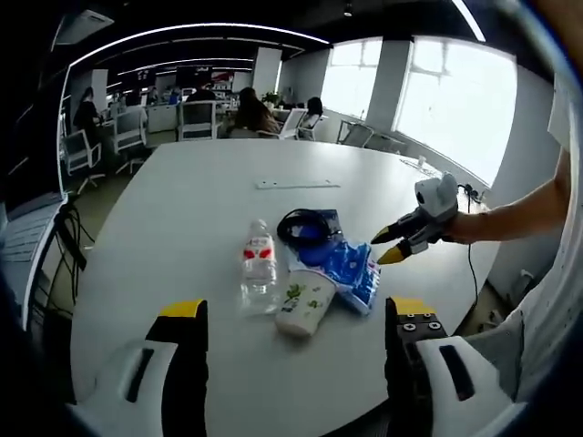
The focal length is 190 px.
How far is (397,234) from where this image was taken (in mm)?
358

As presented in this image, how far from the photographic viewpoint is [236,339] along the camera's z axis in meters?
0.214

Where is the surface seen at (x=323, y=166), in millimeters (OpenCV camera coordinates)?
(118, -224, 817)

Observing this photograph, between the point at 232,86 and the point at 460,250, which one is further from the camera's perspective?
the point at 232,86

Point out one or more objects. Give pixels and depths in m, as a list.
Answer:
- round white table (183, 190): 0.483 m
- white strip (296, 184): 0.618 m
- tipped paper cup (301, 305): 0.221 m

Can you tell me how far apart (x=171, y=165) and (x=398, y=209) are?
861mm

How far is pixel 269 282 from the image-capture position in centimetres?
25.1

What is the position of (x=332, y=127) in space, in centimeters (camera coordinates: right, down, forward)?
(72.0, -185.0, 359.0)

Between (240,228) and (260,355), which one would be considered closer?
(260,355)

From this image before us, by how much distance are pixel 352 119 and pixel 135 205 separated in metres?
3.743

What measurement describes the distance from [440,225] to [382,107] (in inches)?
123.45

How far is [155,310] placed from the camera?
0.682 ft

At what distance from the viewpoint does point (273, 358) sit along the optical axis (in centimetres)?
20.2

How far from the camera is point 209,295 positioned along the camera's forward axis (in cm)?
26.0

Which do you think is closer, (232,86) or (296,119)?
(296,119)

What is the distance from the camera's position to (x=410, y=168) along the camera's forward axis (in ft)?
3.974

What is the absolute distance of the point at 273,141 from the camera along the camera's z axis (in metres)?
1.044

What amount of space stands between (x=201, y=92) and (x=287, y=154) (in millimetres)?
1987
